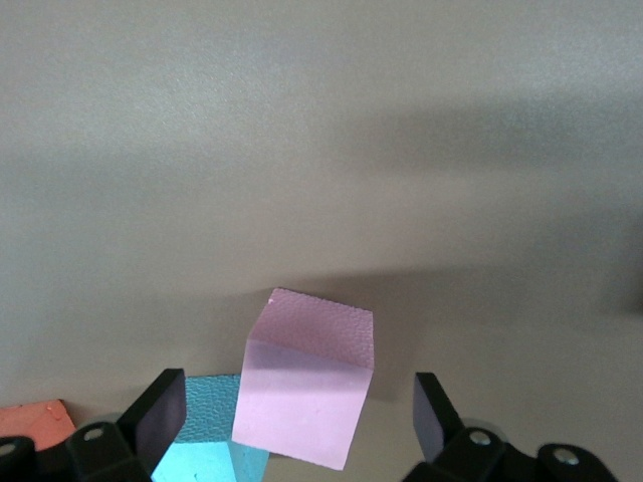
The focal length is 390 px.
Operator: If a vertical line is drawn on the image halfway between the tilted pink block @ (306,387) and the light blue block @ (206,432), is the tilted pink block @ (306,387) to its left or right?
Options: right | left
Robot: right
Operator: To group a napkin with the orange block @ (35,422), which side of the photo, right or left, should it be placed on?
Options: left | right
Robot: left
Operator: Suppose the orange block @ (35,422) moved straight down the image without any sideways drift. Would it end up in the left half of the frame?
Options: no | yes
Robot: yes
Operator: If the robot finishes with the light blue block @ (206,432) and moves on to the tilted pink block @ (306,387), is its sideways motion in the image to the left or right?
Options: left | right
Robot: right
